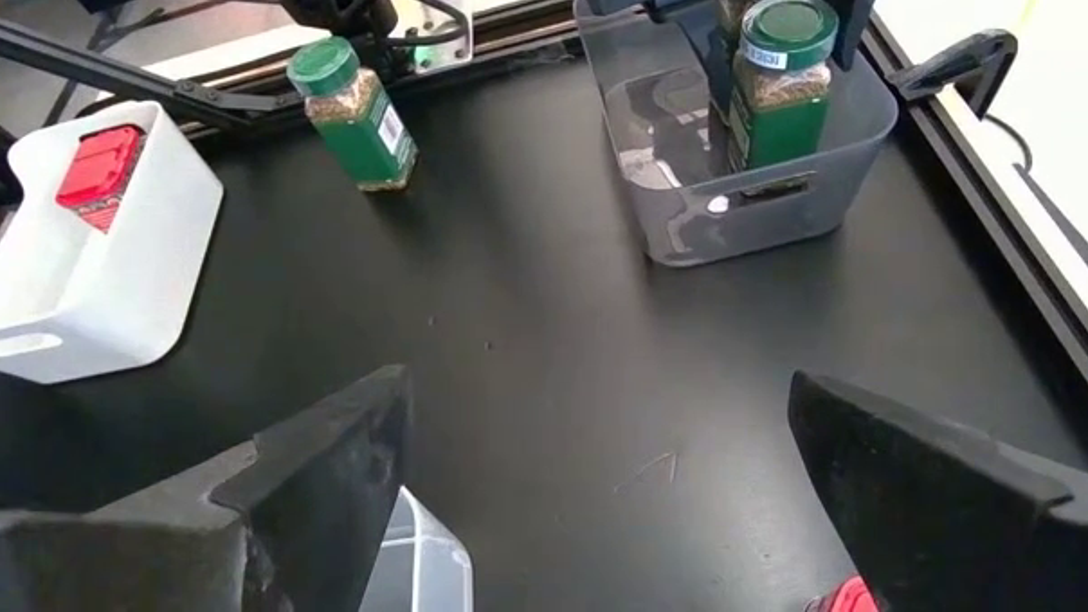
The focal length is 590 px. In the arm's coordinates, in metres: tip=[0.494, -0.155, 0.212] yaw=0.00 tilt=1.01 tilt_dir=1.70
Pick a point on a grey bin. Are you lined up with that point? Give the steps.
Grey bin: pixel (716, 215)
Spot straight below the gripper: (660, 589)
Offset right in the image: about 0.050 m
Offset up in the image: about 0.166 m
Image right, in the arm's axes = (cos(yaw), sin(yaw)) = (cos(0.00), sin(0.00)) = (1.000, 0.000)
Image up, in the arm's axes = (-sin(yaw), cos(yaw)) = (0.000, 1.000)
Move = offset right * image right + offset up * image up = 0.050 * (1.000, 0.000) + 0.166 * (0.000, 1.000) = (0.050, 0.166) m
New position = tip + move = (0.494, -0.155) + (0.050, 0.166) = (0.544, 0.011) m
Distance to move = sqrt(0.050^2 + 0.166^2) = 0.173 m
Lined up (within 0.02 m)? 0.173 >= 0.02, so no
